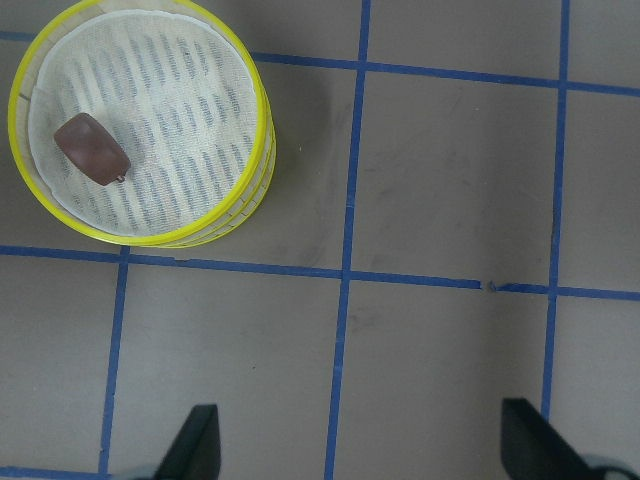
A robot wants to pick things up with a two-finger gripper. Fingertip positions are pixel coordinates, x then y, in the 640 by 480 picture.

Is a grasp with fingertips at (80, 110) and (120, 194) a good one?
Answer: Yes

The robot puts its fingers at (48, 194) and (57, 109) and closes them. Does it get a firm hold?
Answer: No

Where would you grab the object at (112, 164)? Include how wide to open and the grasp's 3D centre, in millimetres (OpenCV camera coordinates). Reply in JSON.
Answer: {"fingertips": [[75, 175], [126, 133]], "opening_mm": 60, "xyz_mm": [-202, -74, 415]}

